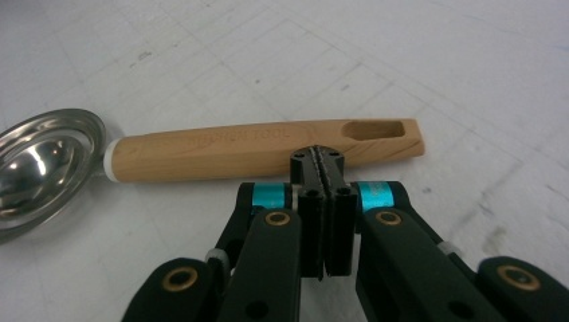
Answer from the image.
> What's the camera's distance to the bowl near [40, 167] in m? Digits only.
0.135
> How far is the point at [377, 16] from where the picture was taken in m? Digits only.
0.155
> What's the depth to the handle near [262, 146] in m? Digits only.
0.095
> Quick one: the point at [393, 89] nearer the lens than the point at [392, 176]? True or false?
false
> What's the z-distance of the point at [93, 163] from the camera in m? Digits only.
0.128
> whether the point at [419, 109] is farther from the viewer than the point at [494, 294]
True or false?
true
